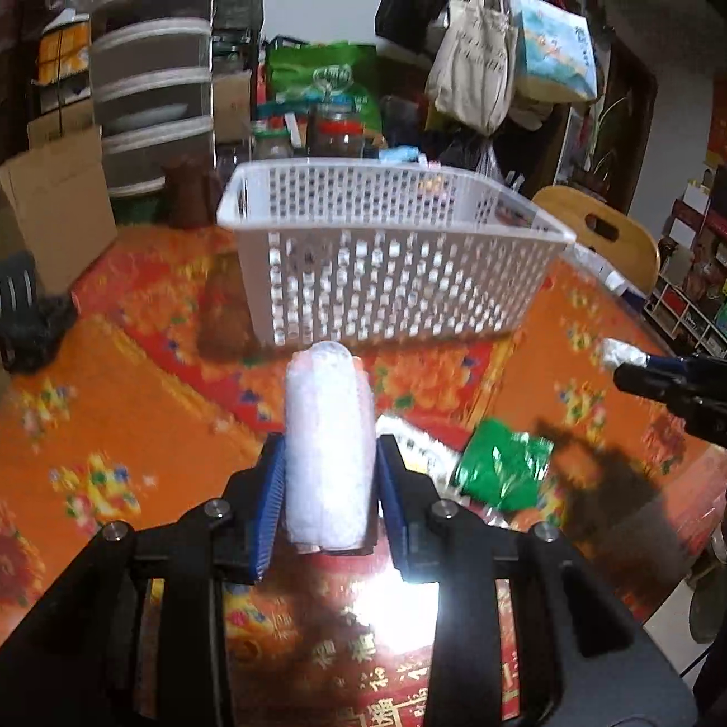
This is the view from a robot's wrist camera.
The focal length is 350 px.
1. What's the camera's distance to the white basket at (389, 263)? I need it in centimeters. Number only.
23.6
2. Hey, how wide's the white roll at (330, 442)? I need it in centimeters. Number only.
3.1
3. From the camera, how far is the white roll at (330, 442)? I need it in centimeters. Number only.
11.2
